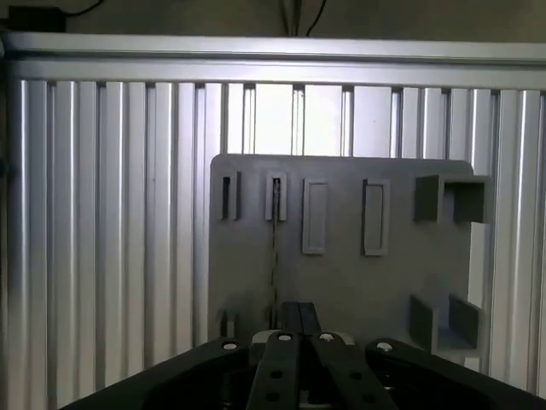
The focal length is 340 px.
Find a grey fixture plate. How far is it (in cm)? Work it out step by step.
Location: (363, 255)
Endpoints: (209, 244), (468, 258)
Apparent size = sqrt((468 - 209)^2 + (258 - 244)^2) = 259 px
Real size ≈ 20.7 cm
Depth = focal length * real size / apparent size = 340 * 20.7 / 259 = 27.2 cm
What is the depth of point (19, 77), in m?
0.268
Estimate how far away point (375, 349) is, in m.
0.100
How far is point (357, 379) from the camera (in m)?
0.082
